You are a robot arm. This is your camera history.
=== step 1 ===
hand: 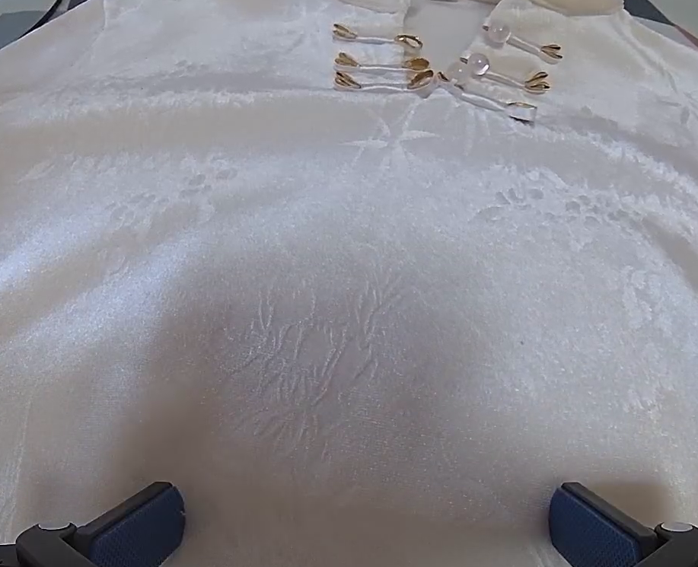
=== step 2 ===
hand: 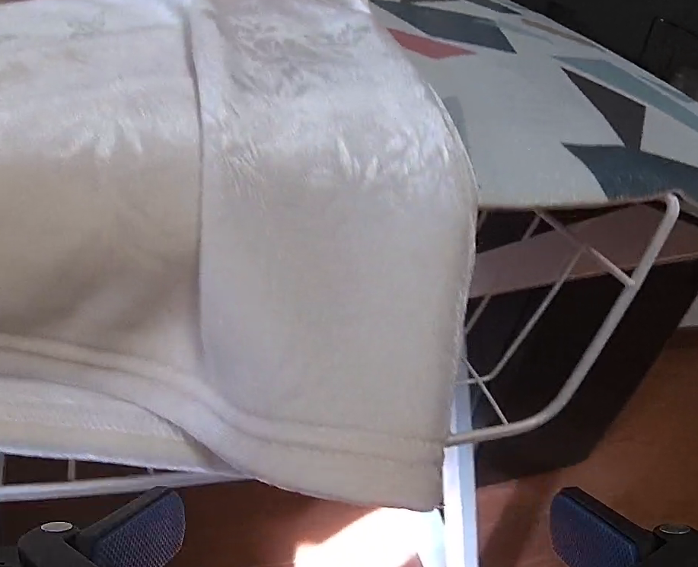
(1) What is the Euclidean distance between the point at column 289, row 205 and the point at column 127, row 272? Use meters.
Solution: Measured in 3D, the distance from the point at column 289, row 205 to the point at column 127, row 272 is 0.046 m.
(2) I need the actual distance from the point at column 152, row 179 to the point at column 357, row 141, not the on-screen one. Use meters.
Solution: The real-world distance between the point at column 152, row 179 and the point at column 357, row 141 is approximately 0.058 m.
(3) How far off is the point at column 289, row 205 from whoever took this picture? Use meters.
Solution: The photo places the point at column 289, row 205 at a depth of 0.150 m.
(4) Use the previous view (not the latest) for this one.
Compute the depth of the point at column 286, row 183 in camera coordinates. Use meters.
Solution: The estimated depth of the point at column 286, row 183 from the camera is 0.214 m.
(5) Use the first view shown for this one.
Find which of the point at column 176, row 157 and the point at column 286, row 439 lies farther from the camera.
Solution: When the point at column 176, row 157 and the point at column 286, row 439 are compared by camera distance, the farther is the point at column 176, row 157.
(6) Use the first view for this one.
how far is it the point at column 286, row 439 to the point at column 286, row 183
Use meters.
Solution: Taking depth into account, the point at column 286, row 439 and the point at column 286, row 183 are 0.100 m apart.
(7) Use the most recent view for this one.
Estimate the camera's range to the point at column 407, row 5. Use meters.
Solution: In camera coordinates, the point at column 407, row 5 has a depth of 0.427 m.
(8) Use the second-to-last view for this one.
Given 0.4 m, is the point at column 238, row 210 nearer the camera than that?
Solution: Yep.
